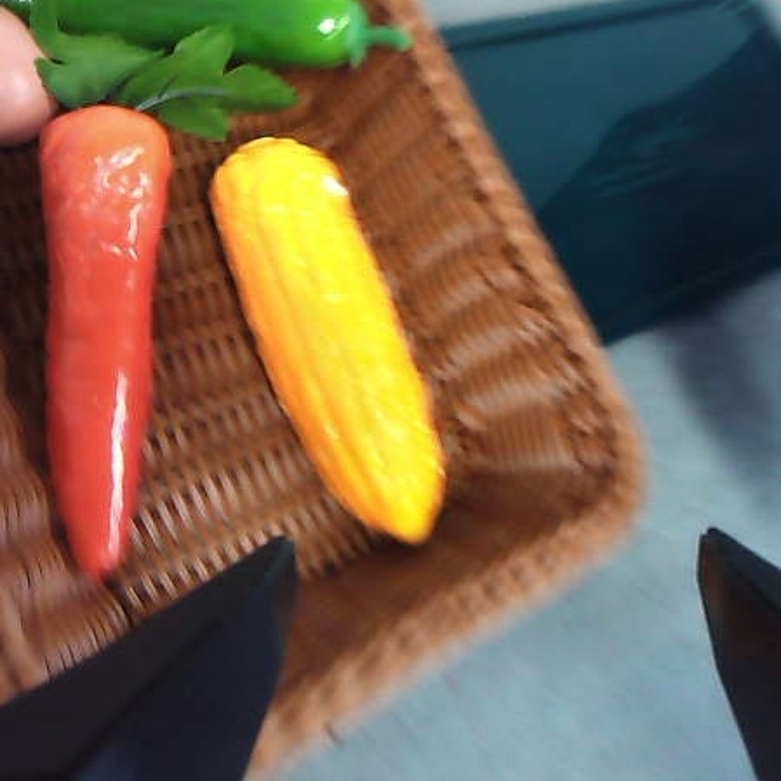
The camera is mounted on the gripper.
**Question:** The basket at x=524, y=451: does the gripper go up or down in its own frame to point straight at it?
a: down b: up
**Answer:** a

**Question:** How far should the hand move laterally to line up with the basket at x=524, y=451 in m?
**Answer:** Right 0.008 m

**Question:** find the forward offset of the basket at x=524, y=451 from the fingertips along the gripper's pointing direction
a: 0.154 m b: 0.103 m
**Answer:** a

